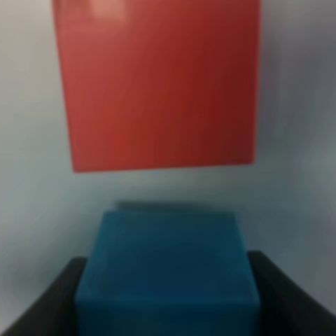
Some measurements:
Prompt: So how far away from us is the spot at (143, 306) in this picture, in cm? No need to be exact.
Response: Roughly 10cm

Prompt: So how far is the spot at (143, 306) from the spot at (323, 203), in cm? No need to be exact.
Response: Roughly 7cm

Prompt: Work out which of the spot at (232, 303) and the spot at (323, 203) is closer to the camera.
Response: The spot at (232, 303)

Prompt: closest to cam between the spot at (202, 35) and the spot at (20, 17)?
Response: The spot at (202, 35)

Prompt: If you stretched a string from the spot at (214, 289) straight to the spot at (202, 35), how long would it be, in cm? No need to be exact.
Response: Roughly 6cm

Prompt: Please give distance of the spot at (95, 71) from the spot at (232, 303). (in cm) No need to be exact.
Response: Roughly 7cm

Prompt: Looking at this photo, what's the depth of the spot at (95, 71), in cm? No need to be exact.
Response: Roughly 10cm

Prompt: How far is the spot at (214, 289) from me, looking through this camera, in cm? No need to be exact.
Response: Roughly 11cm

